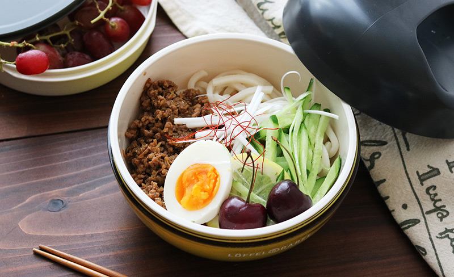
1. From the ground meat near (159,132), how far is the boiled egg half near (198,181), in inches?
Around 2.1 inches, point to point.
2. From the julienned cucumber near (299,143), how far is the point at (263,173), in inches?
Around 1.3 inches, point to point.
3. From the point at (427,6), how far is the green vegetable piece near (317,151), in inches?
Around 4.3 inches, point to point.
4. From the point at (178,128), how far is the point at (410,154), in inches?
Around 6.0 inches, point to point.
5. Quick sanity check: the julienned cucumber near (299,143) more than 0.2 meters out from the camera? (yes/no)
yes
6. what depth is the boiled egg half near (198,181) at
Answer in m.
It's 0.373 meters away.
